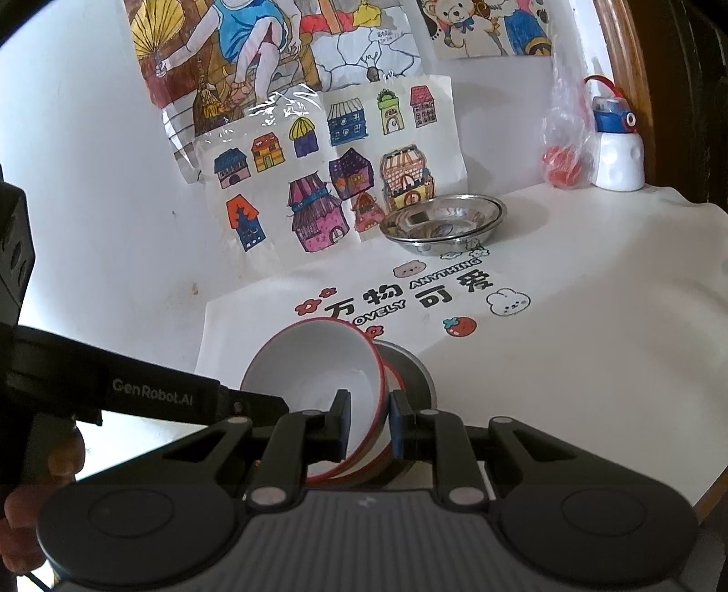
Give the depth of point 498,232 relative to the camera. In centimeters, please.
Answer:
40.6
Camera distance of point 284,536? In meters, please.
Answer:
0.044
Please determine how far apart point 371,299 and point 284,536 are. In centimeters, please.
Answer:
32.2
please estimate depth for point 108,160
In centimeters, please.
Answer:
33.4
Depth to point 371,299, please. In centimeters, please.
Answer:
36.1
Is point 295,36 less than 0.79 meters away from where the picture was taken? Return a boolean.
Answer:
true
